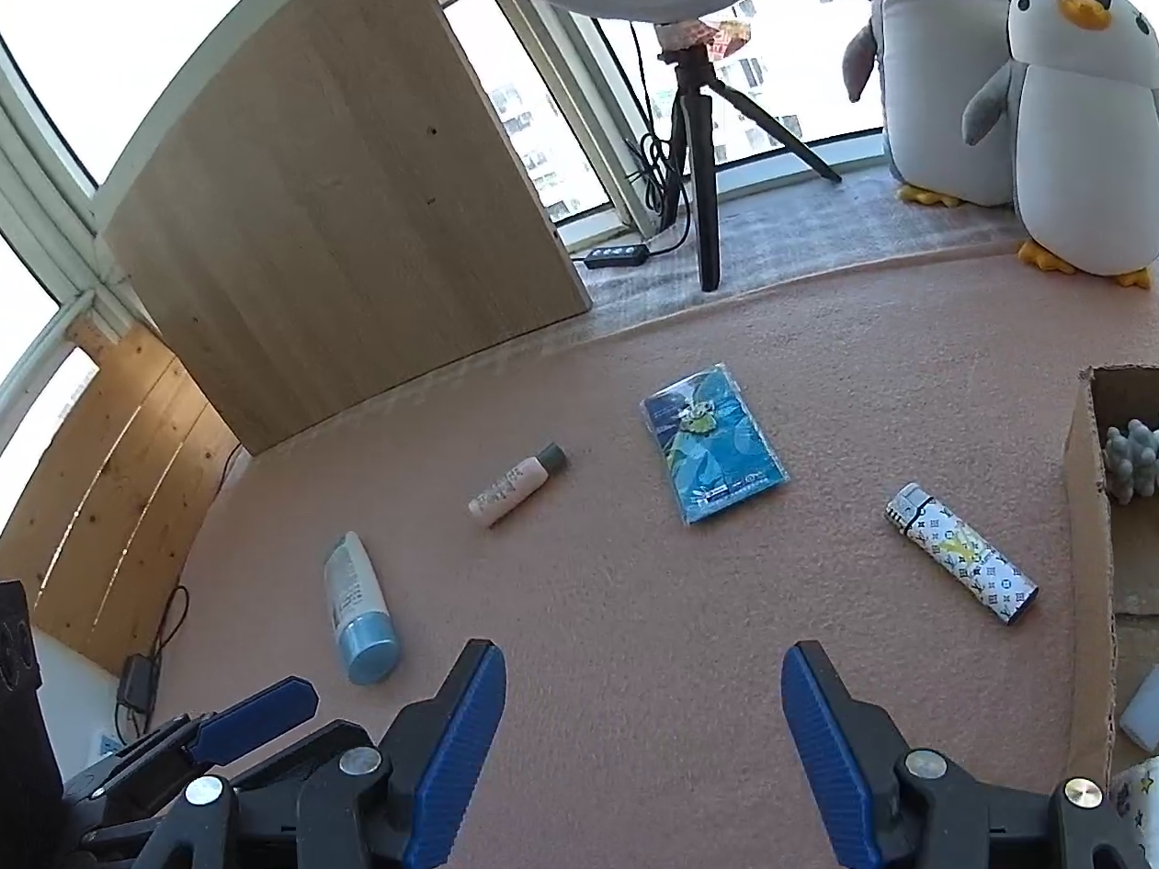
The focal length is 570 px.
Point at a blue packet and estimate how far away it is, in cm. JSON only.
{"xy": [712, 445], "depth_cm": 31.9}
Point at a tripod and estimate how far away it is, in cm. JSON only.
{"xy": [698, 142], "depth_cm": 36.6}
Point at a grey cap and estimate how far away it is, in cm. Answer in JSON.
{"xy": [552, 458], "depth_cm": 36.0}
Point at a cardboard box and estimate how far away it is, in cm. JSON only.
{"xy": [1091, 565], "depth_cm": 16.3}
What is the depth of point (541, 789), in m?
0.247
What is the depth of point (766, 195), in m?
0.482
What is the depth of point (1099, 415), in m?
0.186
